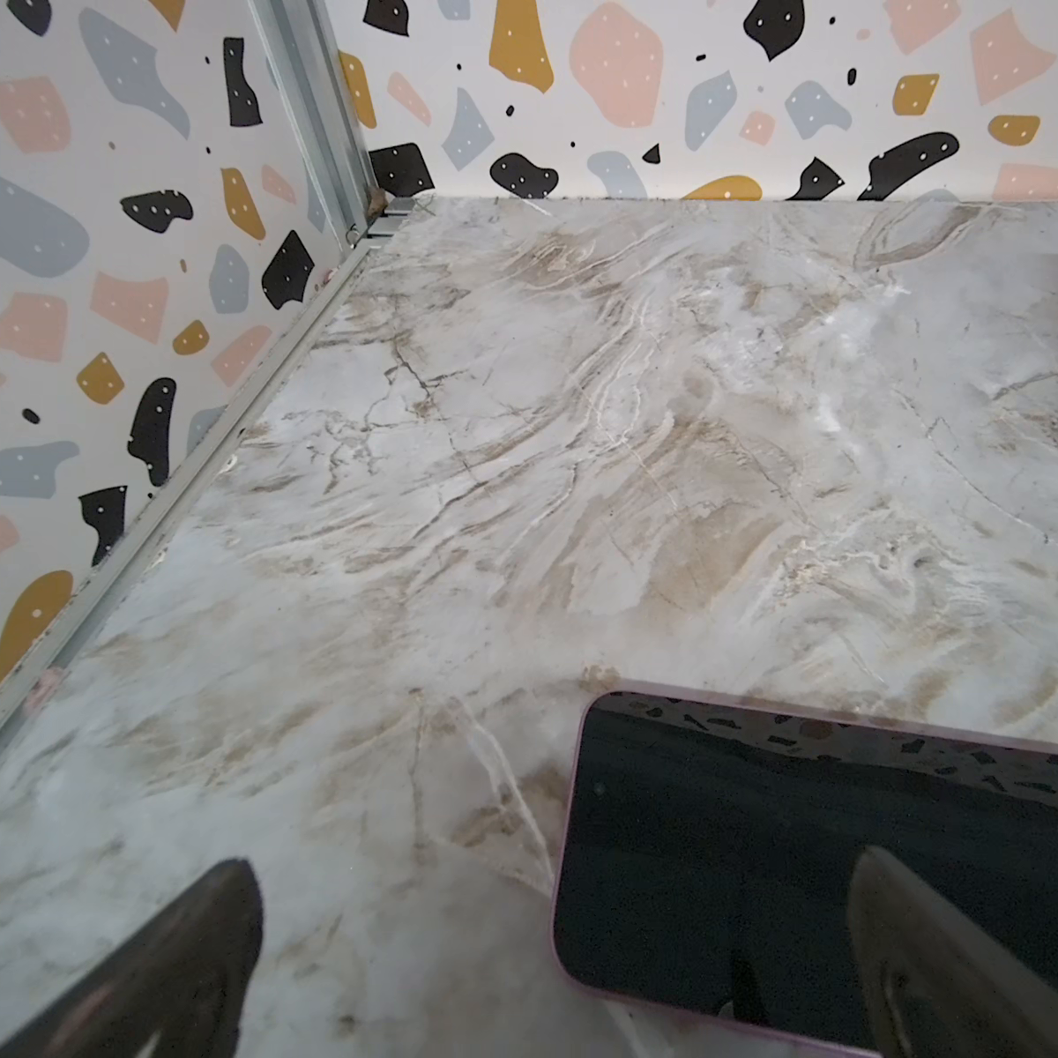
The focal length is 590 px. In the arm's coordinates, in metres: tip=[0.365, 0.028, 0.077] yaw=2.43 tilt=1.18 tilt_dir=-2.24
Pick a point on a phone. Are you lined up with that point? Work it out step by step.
Phone: pixel (750, 890)
Where the gripper would land, going straight down: (576, 954)
Gap right in the picture: about 0.043 m
Gap up in the picture: about 0.012 m
Picture right, in the arm's axes = (cos(yaw), sin(yaw)) = (cos(2.43), sin(2.43)) = (-0.757, 0.653)
Picture up, in the arm's axes = (-sin(yaw), cos(yaw)) = (-0.653, -0.757)
Move = gap right * picture right + gap up * picture up = 0.043 * (-0.757, 0.653) + 0.012 * (-0.653, -0.757) = (-0.040, 0.019) m
New position = tip + move = (0.365, 0.028) + (-0.040, 0.019) = (0.325, 0.047) m
Distance to move = sqrt((-0.040)^2 + 0.019^2) = 0.044 m
Lined up (within 0.02 m)? 0.044 >= 0.02, so no
